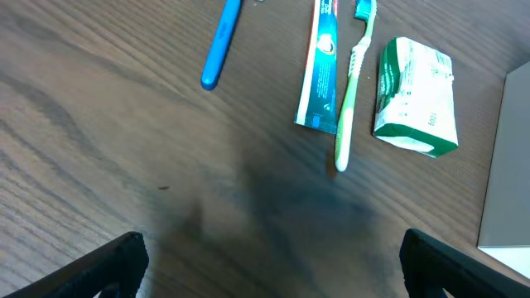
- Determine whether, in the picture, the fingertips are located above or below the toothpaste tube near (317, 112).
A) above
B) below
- B) below
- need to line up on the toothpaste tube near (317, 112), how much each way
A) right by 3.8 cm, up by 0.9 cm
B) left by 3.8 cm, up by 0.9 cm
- A) right by 3.8 cm, up by 0.9 cm
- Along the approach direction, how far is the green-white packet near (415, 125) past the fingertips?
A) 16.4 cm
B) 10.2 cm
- B) 10.2 cm
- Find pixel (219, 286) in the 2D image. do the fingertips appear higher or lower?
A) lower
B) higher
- B) higher
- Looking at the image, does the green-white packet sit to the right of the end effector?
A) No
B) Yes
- B) Yes
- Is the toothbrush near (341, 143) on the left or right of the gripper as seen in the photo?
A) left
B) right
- B) right
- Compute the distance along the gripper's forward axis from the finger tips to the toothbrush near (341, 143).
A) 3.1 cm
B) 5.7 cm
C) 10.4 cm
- C) 10.4 cm
